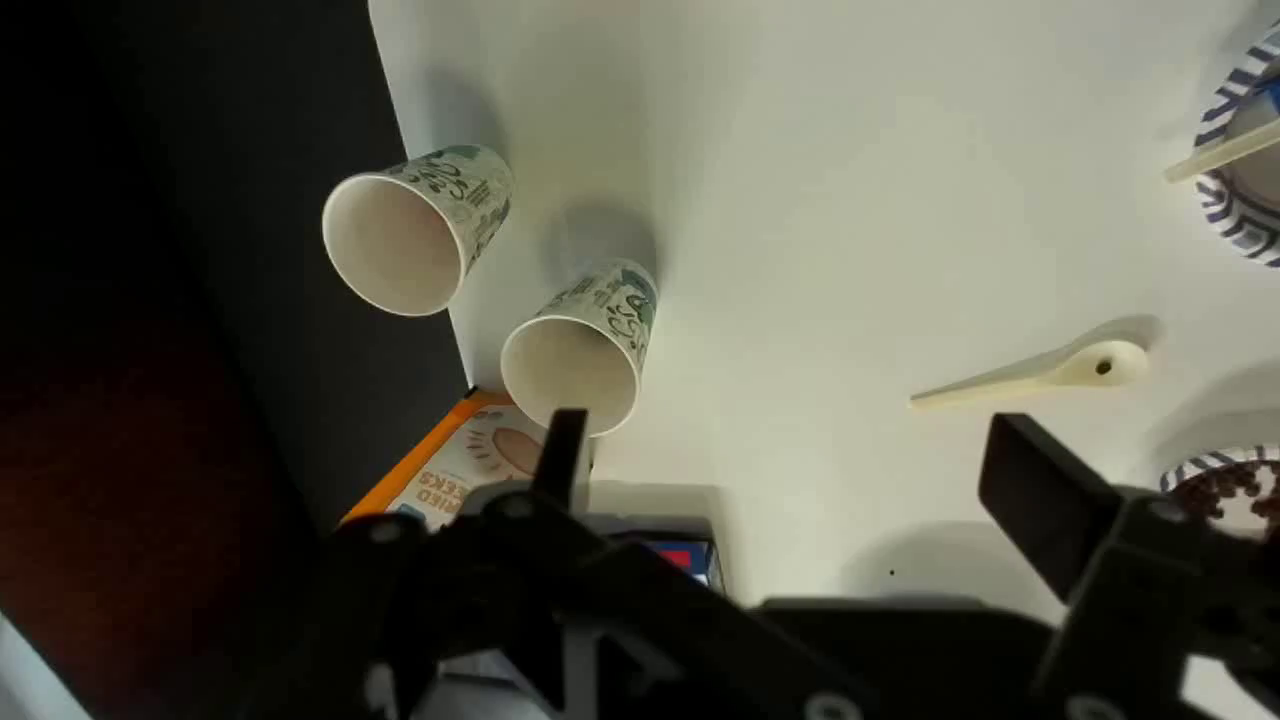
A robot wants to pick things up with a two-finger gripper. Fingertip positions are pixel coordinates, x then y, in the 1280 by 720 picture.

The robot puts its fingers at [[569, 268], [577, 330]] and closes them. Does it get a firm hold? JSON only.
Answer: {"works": true}

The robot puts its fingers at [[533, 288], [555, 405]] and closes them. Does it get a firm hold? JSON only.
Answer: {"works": true}

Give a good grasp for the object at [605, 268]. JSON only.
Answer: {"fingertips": [[557, 404], [559, 287]]}

